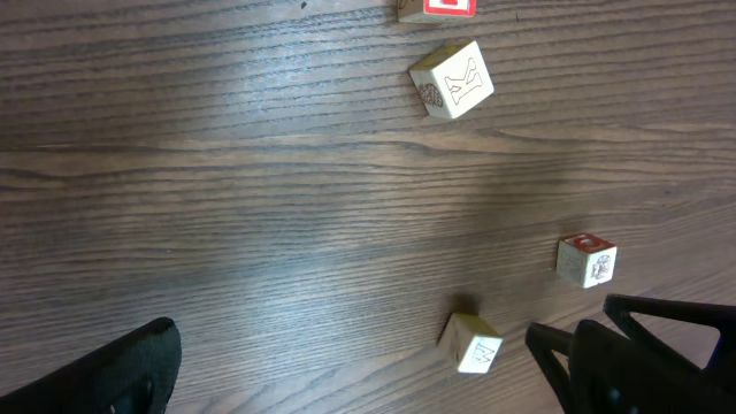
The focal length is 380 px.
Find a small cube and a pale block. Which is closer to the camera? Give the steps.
Small cube: pixel (472, 340), depth ≈ 26.2 cm
Pale block: pixel (451, 76), depth ≈ 19.5 cm
Compare the depths: 19.5 < 26.2
Answer: pale block
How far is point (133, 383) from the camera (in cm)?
7.6
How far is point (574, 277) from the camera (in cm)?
29.7
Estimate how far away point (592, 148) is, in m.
0.287
